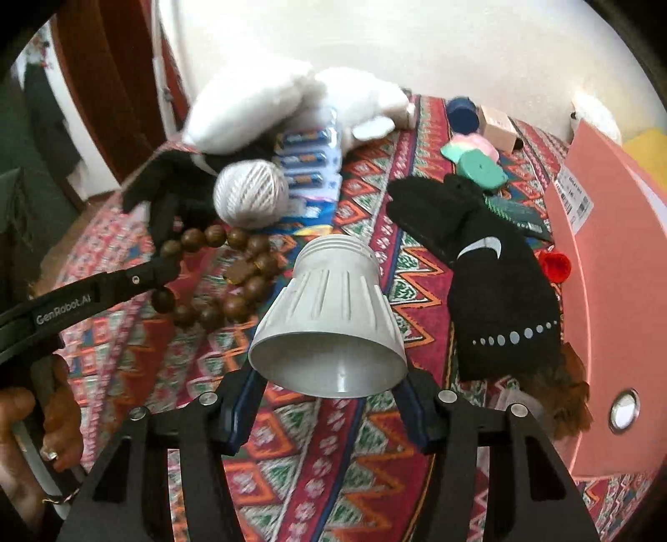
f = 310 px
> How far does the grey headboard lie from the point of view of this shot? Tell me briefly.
I can't spot any grey headboard.
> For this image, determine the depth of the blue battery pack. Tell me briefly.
Roughly 24.6 cm from the viewpoint.
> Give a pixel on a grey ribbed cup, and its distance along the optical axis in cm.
(334, 317), 7.0 cm
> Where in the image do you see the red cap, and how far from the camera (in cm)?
(555, 265), 18.1 cm
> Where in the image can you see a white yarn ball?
(250, 194)
